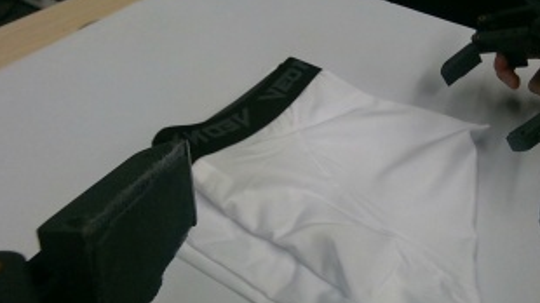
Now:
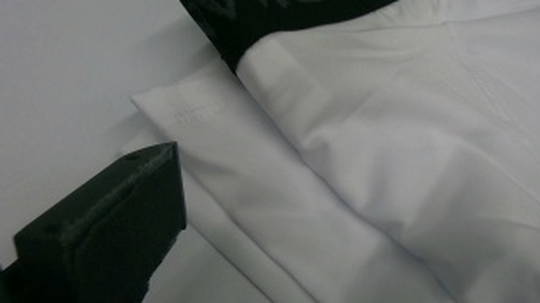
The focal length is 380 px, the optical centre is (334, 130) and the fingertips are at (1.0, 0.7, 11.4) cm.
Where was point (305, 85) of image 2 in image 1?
[220, 178]
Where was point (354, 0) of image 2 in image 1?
[244, 129]
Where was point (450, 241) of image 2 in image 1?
[297, 237]
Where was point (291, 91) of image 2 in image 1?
[214, 183]
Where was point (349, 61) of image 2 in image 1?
[242, 162]
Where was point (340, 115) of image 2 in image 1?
[239, 189]
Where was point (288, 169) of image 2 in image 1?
[217, 219]
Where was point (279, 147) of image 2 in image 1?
[212, 209]
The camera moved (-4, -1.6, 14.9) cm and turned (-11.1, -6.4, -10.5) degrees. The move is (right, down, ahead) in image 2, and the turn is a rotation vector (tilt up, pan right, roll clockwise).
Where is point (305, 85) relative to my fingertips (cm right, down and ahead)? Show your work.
Match in image 1: (220, 178)
Lens distortion: small
With the camera's turn undone = (220, 178) rotated by (11.1, 6.4, 10.5) degrees = (265, 87)
Parallax in x = 265 - 305 = -40 px
Pixels from centre = 265 - 334 = -69 px
Depth = (focal length · move right - pixels from centre · move ahead) / parallax = (380 · (-4) - (-69) · 14.9) / (-40) = (-1520 - (-1028.1)) / (-40) = -491.9 / (-40) = 12.3 cm
Right of the camera = (x - centre x) · depth / focal length = (305 - 334) · 12.3 / 380 = -0.9 cm
Down from the camera = (y - centre y) · depth / focal length = (85 - 130) · 12.3 / 380 = -1.5 cm
Offset = (right, down, depth) - fingertips = (-0.9, -1.5, 12.3) - (1.0, 0.7, 11.4) = (-1.9, -2.2, 0.9) cm
Would closing now pinch that exact spot? no
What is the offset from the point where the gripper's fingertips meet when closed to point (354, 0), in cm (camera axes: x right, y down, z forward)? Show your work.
Match in image 1: (244, 129)
Lens distortion: small
With the camera's turn undone = (244, 129) rotated by (11.1, 6.4, 10.5) degrees = (295, 43)
Parallax in x = 295 - 354 = -59 px
Pixels from centre = 295 - 334 = -39 px
Depth = (focal length · move right - pixels from centre · move ahead) / parallax = (380 · (-4) - (-39) · 14.9) / (-59) = (-1520 - (-581.1)) / (-59) = -938.9 / (-59) = 15.9 cm
Right of the camera = (x - centre x) · depth / focal length = (354 - 334) · 15.9 / 380 = 0.8 cm
Down from the camera = (y - centre y) · depth / focal length = (0 - 130) · 15.9 / 380 = -5.4 cm
Offset = (right, down, depth) - fingertips = (0.8, -5.4, 15.9) - (1.0, 0.7, 11.4) = (-0.2, -6.1, 4.5) cm
Would closing now pinch that exact spot? no
